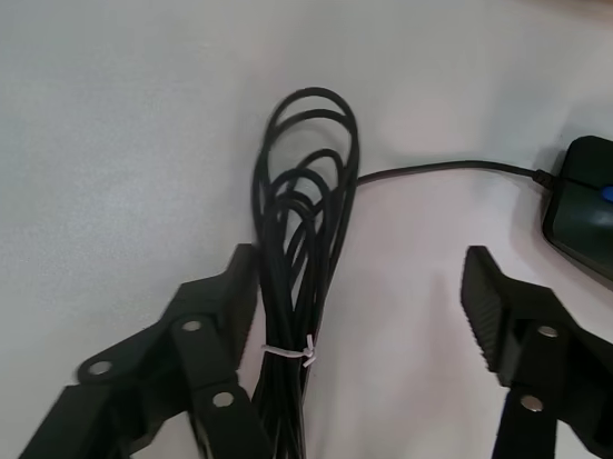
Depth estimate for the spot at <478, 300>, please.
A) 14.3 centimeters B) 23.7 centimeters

A

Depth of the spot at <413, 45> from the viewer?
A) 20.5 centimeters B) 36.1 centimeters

A

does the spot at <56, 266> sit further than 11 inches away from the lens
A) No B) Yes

A

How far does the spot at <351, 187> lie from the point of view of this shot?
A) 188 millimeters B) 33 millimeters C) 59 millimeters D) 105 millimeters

A

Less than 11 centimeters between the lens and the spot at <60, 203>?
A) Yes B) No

B

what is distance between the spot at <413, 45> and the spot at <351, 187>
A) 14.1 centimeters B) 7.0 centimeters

B

